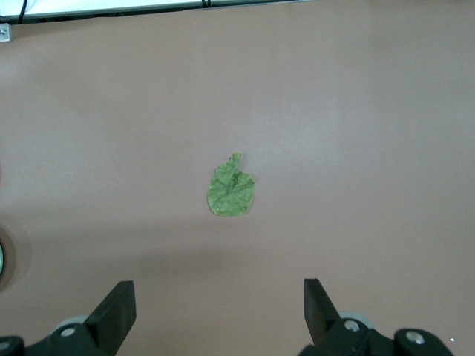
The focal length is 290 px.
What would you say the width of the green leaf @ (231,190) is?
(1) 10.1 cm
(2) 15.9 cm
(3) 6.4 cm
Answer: (1) 10.1 cm
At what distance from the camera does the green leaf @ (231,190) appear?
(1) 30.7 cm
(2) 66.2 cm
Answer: (2) 66.2 cm
